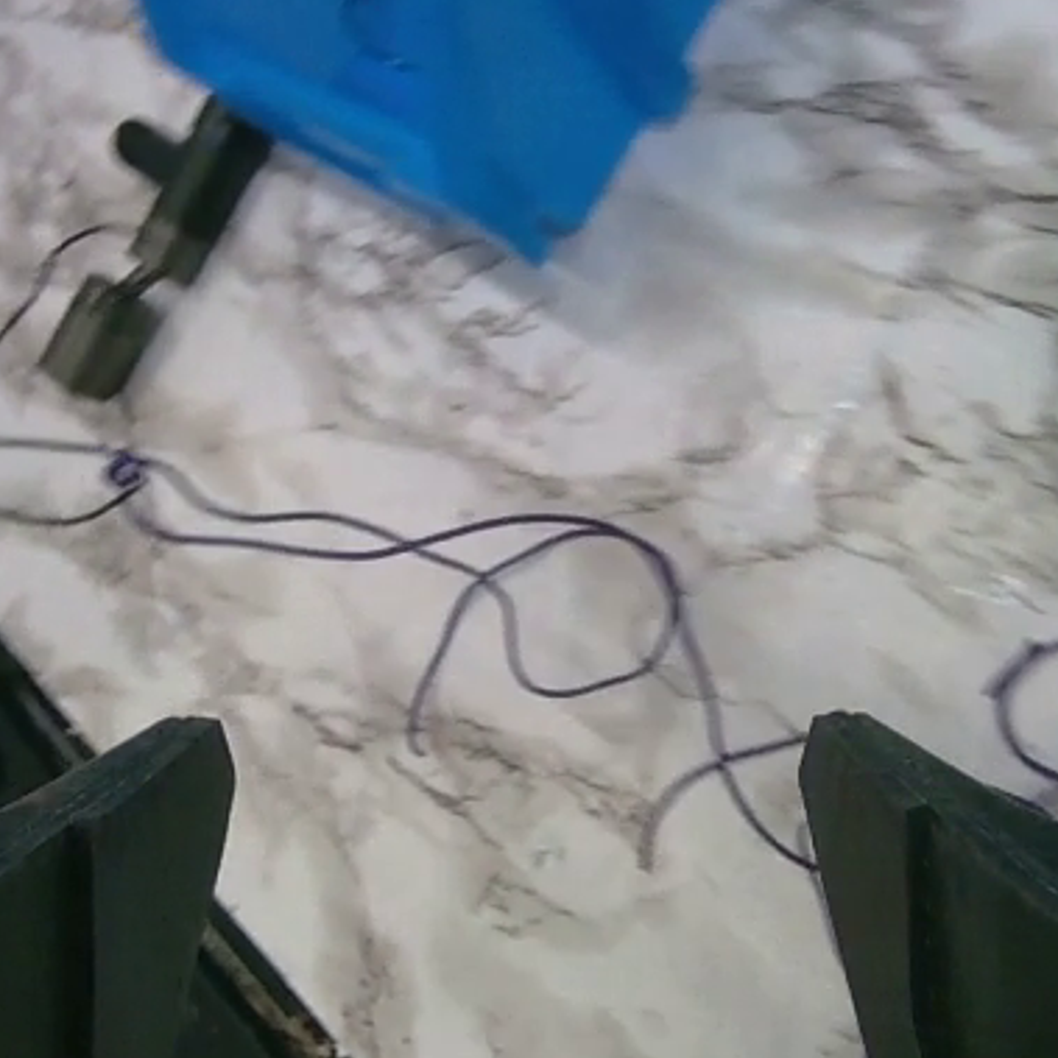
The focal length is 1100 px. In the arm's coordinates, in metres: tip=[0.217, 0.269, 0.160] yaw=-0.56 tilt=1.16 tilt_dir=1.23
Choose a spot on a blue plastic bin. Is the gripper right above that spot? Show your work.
Blue plastic bin: pixel (475, 62)
Where the gripper would land: (800, 786)
Error right in the image ≈ -0.043 m
Error up in the image ≈ 0.164 m
Image right, in the arm's axes = (cos(yaw), sin(yaw)) = (cos(-0.56), sin(-0.56)) = (0.847, -0.531)
Image up, in the arm's axes = (-sin(yaw), cos(yaw)) = (0.531, 0.847)
Move = error right · image right + error up · image up = -0.043 · (0.847, -0.531) + 0.164 · (0.531, 0.847) = (0.051, 0.162) m
Goal = tip + move = (0.217, 0.269) + (0.051, 0.162) = (0.268, 0.431) m
Distance to move = √(0.051² + 0.162²) = 0.170 m
Lined up (within 0.02 m)? 0.170 ≥ 0.02, so no
